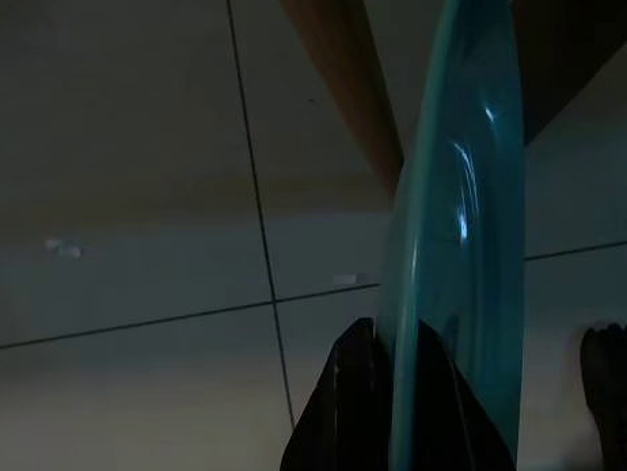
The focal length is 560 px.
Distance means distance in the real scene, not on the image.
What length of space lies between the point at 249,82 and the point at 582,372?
21.11 inches

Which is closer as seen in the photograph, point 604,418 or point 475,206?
point 475,206

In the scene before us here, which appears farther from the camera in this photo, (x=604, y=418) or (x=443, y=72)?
(x=604, y=418)

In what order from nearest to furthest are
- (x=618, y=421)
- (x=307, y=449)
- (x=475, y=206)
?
(x=307, y=449) < (x=475, y=206) < (x=618, y=421)

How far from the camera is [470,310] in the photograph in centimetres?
20.2

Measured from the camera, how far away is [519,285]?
216 mm

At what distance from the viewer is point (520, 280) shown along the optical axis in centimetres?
21.7

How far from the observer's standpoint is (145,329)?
2.227 ft

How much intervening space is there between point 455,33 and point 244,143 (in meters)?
0.592

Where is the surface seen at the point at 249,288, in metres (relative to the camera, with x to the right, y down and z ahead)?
(-0.077, 0.064, 0.668)

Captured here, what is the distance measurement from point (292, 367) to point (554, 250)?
341 mm

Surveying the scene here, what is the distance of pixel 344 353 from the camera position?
0.290 ft

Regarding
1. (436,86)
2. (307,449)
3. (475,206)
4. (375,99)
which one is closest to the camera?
(307,449)

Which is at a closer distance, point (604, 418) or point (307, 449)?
point (307, 449)

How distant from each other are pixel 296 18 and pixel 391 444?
11.94 inches

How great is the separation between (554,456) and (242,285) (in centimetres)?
41.8

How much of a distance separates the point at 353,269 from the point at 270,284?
102 millimetres

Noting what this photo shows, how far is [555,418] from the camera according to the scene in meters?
0.605

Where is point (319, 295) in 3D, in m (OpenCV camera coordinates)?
(0.009, 0.072, 0.655)

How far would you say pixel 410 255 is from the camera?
84 mm

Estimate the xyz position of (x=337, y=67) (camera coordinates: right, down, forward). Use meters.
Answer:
(0.016, -0.110, 0.360)

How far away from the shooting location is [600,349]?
0.593m

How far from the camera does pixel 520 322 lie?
219 mm
